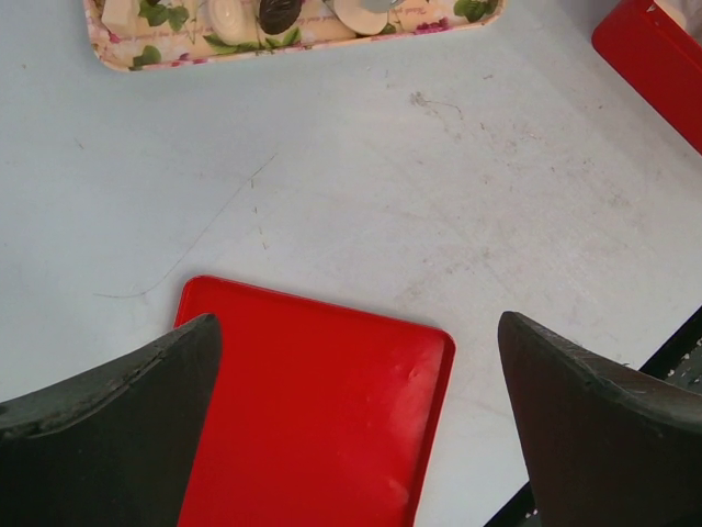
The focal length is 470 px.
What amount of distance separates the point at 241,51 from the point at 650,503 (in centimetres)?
35.8

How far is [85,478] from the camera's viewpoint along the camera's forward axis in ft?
0.254

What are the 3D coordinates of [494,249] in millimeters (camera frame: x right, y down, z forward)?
(108, -10, 353)

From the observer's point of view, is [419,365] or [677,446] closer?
[677,446]

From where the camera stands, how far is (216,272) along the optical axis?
0.348 meters

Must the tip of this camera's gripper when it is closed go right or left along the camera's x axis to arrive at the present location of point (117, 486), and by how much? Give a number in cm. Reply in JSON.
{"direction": "left", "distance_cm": 4.5}

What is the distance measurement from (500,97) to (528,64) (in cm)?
3.3

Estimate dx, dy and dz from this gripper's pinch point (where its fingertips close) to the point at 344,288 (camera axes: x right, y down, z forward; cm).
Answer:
(-0.7, 0.0, 20.1)

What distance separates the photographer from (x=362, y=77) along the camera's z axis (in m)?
0.350

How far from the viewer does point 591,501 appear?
0.289 feet

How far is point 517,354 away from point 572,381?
1.34 inches

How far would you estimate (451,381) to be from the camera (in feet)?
1.157

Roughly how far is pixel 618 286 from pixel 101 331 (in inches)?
15.30

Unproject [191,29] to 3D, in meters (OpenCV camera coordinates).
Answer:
(-0.115, -0.169, 0.343)

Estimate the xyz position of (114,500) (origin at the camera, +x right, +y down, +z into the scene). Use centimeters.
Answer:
(-4.3, 4.3, 8.6)

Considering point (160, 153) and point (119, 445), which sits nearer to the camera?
point (119, 445)

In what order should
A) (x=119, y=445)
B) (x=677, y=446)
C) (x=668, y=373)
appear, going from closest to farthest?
(x=677, y=446) < (x=119, y=445) < (x=668, y=373)

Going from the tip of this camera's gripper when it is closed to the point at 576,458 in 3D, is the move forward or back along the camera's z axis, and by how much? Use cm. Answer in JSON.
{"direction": "back", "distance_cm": 5.5}

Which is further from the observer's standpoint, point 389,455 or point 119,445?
point 389,455

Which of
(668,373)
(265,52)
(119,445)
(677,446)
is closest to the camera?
(677,446)

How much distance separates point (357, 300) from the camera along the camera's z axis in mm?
351

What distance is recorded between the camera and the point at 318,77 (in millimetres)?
349

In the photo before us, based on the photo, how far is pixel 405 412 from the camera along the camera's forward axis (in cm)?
35.1

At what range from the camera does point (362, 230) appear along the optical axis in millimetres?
350

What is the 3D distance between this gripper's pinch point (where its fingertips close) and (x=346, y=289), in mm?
201

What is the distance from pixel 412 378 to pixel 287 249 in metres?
0.133

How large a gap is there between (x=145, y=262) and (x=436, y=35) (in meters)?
0.273
